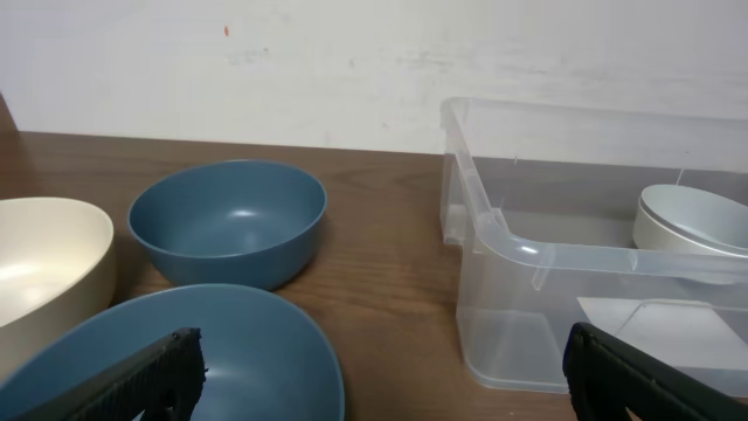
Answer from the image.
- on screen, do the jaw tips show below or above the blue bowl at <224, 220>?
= below
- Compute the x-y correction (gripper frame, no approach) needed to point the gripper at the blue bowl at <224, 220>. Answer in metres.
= 0.161 to the left, then 0.113 down
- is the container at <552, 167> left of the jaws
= no
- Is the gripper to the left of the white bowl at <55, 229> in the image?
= no
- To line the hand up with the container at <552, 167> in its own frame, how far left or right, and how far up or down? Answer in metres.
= 0.204 to the right, then 0.076 down
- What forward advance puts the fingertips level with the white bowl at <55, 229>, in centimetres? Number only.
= 22.0
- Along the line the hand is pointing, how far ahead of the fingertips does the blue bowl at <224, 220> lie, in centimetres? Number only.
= 28.5
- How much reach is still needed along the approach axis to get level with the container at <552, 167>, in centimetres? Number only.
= 34.8
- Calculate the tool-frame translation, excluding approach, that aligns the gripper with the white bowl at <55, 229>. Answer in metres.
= 0.285 to the left, then 0.089 down
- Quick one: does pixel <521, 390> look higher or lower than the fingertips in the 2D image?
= lower
